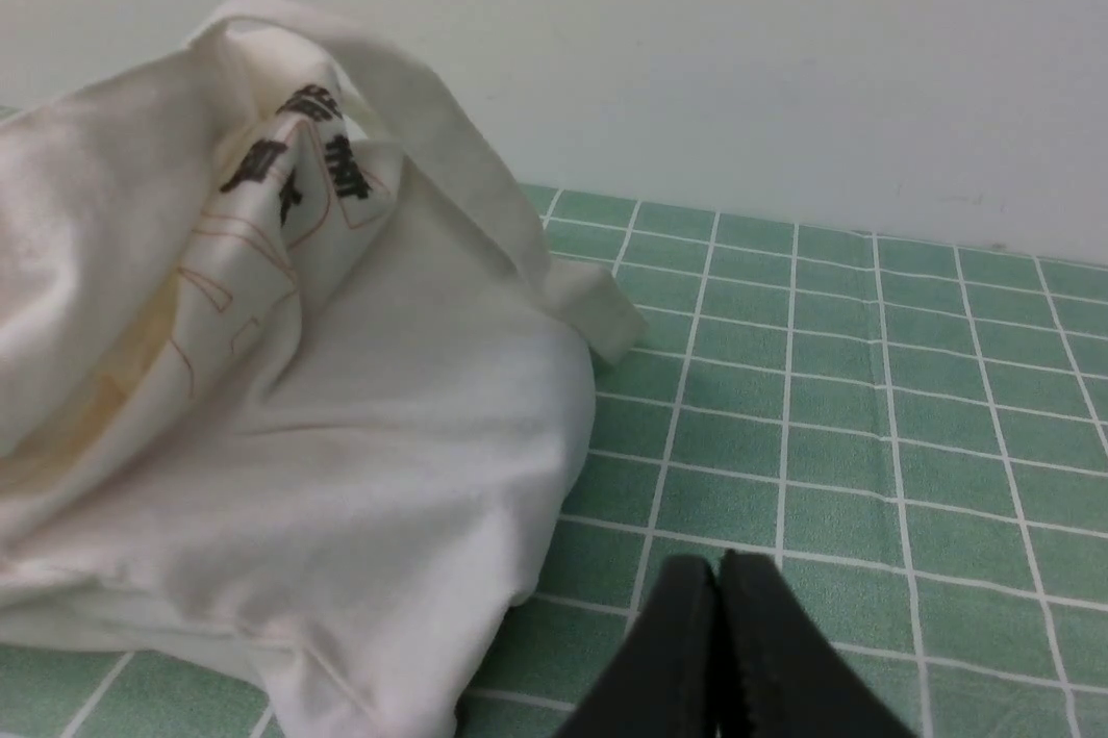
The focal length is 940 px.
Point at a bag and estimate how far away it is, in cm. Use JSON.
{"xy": [313, 427], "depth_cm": 27.5}
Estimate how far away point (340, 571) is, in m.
0.26
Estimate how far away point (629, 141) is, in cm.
54.2
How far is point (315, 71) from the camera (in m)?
0.26
